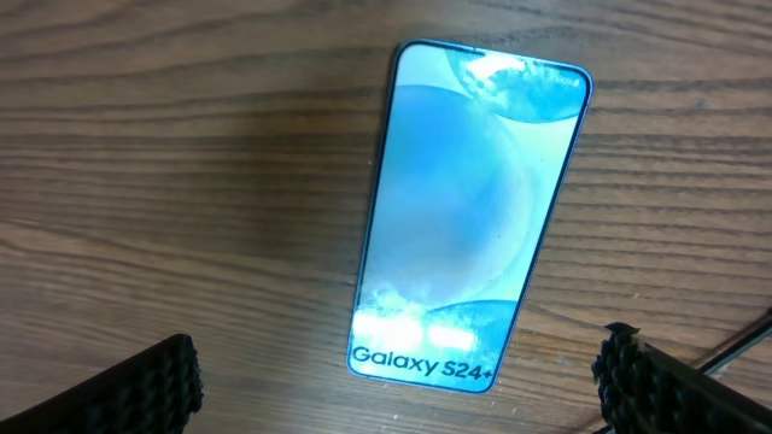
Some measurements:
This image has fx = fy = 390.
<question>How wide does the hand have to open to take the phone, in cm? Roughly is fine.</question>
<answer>7 cm, roughly.</answer>
